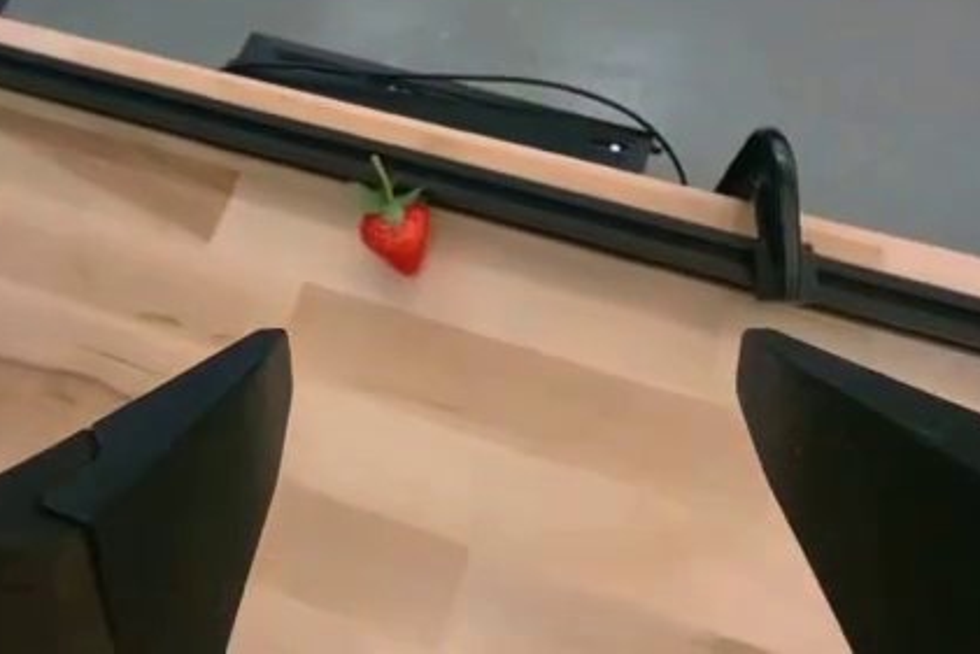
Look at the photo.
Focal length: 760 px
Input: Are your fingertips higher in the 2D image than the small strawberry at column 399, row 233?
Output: no
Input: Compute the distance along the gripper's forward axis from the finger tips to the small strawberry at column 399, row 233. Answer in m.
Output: 0.223
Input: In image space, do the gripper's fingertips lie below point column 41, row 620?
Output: no
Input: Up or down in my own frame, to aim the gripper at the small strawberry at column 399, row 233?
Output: down
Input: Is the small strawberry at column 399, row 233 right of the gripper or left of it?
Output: left
